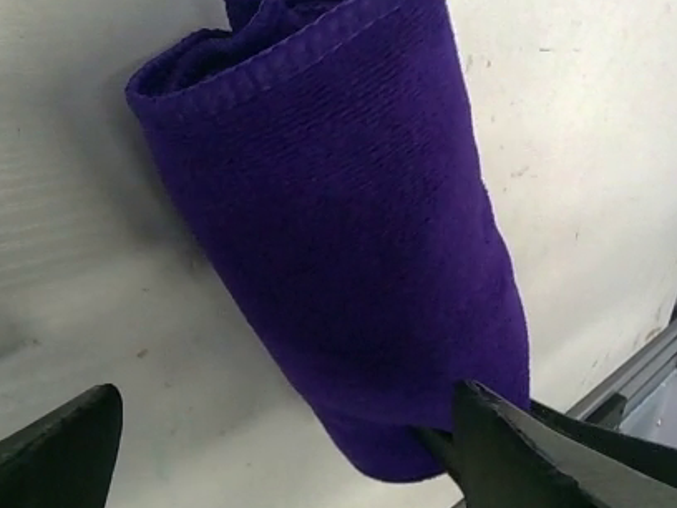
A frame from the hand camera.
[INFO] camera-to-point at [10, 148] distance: 144mm
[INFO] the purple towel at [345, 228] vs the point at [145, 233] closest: the purple towel at [345, 228]
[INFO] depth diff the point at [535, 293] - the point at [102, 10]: 239mm
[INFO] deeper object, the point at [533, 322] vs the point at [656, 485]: the point at [533, 322]
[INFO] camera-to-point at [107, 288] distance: 173mm
